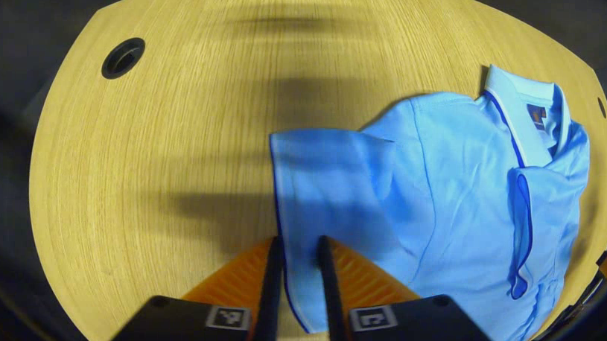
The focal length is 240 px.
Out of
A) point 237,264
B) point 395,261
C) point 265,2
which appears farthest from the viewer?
point 265,2

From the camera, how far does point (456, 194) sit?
5.94 inches

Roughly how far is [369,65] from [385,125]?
0.059 metres

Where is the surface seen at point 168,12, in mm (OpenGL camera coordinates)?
(-151, 195, -176)

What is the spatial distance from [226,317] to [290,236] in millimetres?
84

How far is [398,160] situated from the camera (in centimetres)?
15.1

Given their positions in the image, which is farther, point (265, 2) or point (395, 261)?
point (265, 2)

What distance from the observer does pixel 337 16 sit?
6.74 inches

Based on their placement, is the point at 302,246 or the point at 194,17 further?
the point at 194,17

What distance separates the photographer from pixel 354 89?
0.162 metres

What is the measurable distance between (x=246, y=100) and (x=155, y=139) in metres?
0.082

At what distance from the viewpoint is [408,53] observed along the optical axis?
6.51 inches

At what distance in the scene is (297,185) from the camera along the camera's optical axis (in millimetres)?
149

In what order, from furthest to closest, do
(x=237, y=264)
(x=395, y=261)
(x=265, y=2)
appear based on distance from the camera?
(x=265, y=2), (x=395, y=261), (x=237, y=264)

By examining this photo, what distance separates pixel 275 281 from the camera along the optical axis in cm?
9.8

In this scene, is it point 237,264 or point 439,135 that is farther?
point 439,135

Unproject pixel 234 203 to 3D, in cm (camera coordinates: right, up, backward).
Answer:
(-4.6, -2.6, -15.4)

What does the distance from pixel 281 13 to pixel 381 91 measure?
12.5 cm

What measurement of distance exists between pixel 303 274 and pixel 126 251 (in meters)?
0.148

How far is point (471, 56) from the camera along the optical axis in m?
0.163

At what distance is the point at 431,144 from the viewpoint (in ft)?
0.503

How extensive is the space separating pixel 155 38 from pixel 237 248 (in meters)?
0.240

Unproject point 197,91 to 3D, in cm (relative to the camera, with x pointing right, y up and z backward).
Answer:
(-8.4, 7.0, -16.5)
